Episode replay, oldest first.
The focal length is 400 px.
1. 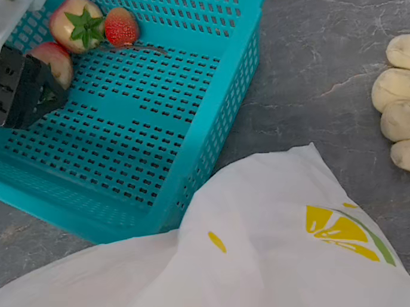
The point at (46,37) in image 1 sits 549 mm from the camera.
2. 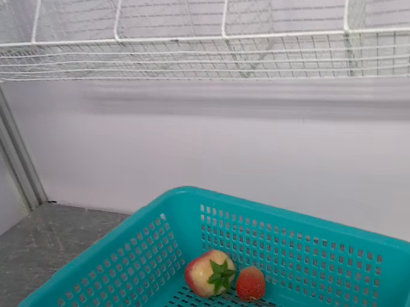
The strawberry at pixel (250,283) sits 485 mm from the camera.
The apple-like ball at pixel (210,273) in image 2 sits 495 mm from the camera.
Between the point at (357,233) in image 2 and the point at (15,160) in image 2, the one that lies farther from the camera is the point at (15,160) in image 2.
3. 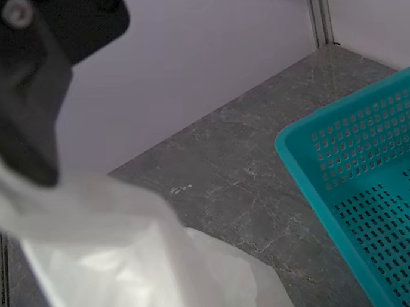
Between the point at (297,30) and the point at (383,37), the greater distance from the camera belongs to the point at (297,30).
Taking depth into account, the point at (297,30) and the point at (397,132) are 412 mm apart.
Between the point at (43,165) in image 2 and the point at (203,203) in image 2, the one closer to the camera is the point at (203,203) in image 2.
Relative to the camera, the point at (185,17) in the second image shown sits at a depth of 558 mm.
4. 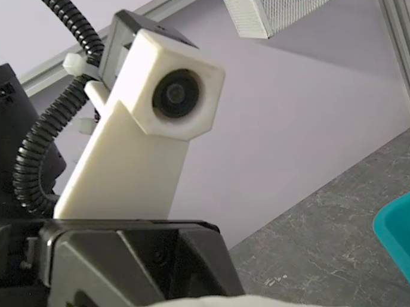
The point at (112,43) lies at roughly 162 mm from the camera.
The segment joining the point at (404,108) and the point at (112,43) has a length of 739 mm.
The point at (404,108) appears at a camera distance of 760 mm.
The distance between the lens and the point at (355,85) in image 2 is 497 mm.
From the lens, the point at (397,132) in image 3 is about 492 mm away.
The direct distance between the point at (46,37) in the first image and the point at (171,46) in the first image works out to 171 mm.
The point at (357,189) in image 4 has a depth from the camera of 657 mm.
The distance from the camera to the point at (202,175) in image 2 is 667 mm.
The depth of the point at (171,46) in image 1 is 481 mm.
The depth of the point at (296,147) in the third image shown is 476 mm.
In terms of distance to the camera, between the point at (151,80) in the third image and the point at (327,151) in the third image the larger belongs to the point at (151,80) in the third image.
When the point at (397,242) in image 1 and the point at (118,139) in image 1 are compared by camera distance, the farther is the point at (118,139) in image 1.
